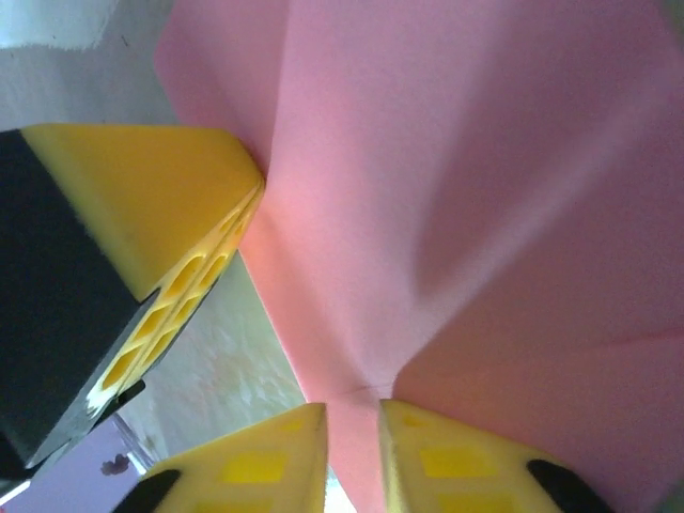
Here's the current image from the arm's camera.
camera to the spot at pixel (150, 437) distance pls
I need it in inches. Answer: Its depth is about 15.9 in.
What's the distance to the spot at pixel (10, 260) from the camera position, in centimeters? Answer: It's 6.8 cm away.
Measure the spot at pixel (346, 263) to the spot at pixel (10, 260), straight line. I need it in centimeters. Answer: approx 5.8 cm
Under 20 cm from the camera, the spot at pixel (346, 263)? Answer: yes
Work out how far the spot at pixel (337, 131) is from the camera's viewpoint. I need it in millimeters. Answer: Its depth is about 75 mm.
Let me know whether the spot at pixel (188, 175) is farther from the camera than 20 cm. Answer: no
